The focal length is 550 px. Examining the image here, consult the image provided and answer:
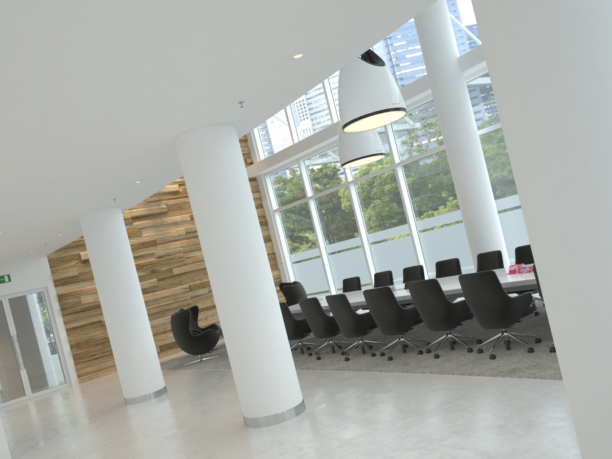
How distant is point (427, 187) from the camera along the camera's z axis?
12449mm

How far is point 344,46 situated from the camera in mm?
4477

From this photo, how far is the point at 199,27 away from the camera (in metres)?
3.54

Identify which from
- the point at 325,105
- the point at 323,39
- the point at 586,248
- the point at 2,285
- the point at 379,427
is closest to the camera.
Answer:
the point at 586,248

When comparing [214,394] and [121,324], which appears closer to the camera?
[214,394]

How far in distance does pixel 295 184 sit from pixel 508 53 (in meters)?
13.2

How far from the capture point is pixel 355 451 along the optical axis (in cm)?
421

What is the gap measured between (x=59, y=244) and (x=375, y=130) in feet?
22.7

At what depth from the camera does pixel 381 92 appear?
7.03m

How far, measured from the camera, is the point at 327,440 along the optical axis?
15.2ft

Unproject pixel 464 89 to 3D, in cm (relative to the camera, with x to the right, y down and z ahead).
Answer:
(298, -263, 1071)

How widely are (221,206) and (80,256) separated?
9022mm

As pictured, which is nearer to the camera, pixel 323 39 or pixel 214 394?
pixel 323 39

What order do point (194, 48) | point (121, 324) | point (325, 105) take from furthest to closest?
1. point (325, 105)
2. point (121, 324)
3. point (194, 48)

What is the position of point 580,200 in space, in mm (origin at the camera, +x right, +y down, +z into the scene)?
(1217, -128, 2483)

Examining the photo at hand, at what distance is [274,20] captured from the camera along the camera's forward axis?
3700 millimetres

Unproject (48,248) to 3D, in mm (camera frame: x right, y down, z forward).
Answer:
(-5495, 410, 11817)

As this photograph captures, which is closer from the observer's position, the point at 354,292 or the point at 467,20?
the point at 354,292

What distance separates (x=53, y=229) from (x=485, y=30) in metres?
8.67

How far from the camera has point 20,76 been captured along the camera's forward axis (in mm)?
3578

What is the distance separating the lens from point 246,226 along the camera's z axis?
5683 millimetres

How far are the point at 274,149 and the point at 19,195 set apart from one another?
1009 centimetres

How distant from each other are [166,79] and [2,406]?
35.2 ft
